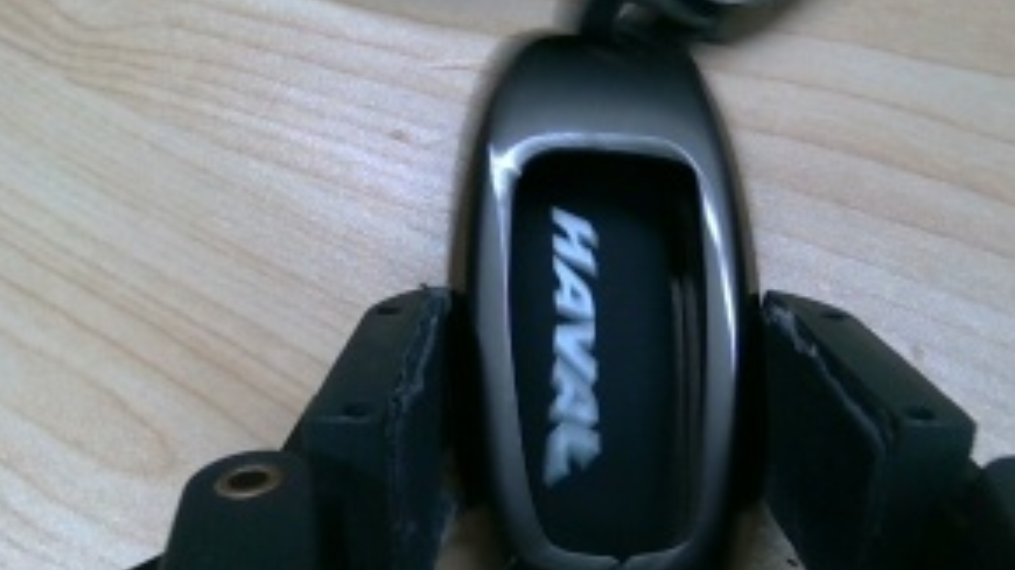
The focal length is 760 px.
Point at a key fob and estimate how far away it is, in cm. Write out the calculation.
Pixel: (603, 271)
Opposite edges: (467, 349), (750, 349)
Apparent span = 750 - 467 = 283 px
Physical span ≈ 3.3 cm
Distance = focal length · physical span / apparent span = 760 · 3.3 / 283 = 8.9 cm
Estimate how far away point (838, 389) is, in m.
0.075
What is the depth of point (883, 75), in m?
0.129
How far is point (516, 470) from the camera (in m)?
0.084
